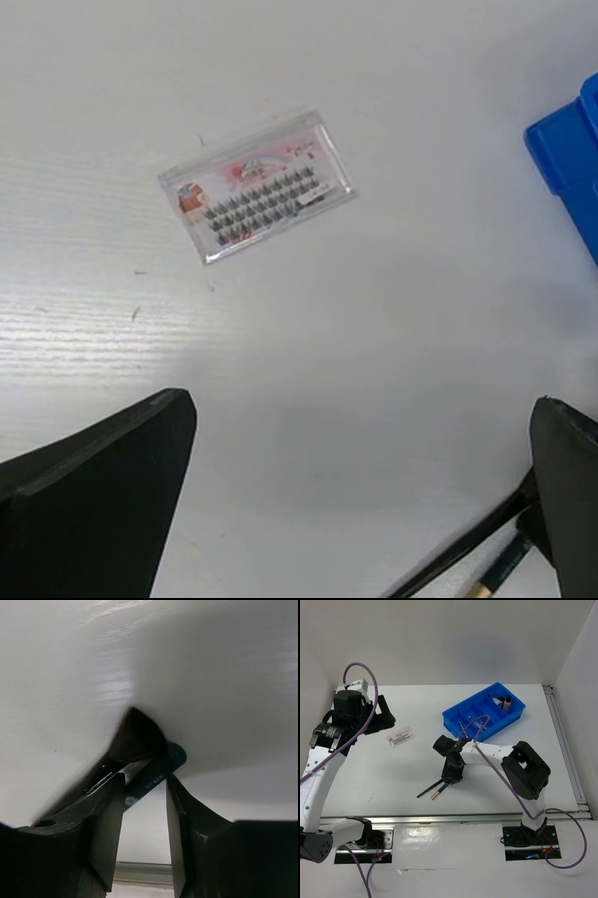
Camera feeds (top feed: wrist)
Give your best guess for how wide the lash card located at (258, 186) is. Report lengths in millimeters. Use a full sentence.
For the lash card located at (258, 186), the width is 67 mm.
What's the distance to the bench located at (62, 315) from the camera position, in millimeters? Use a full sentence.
The bench located at (62, 315) lies at roughly 388 mm from the camera.
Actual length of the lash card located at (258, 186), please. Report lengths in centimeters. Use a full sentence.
Measured along its longest side, the lash card located at (258, 186) is about 11.5 cm.
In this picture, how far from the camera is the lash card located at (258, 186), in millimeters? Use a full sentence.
Measured from the camera, the lash card located at (258, 186) is 427 mm away.
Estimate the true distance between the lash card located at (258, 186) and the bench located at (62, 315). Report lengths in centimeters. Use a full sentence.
The segment joining the lash card located at (258, 186) and the bench located at (62, 315) has a length of 14.9 cm.
